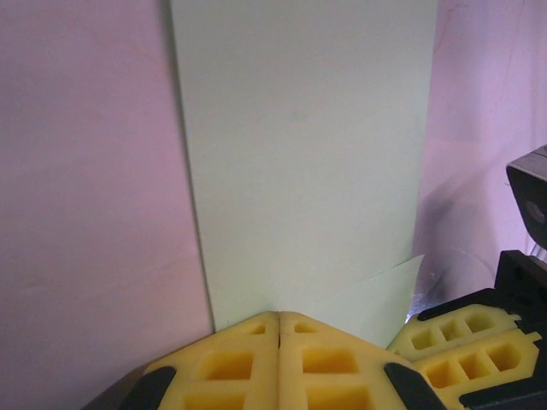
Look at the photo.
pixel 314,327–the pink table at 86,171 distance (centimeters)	5.9
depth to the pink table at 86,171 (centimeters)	5.5
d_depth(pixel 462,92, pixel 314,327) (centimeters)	8.3
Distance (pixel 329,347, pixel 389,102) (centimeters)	8.6
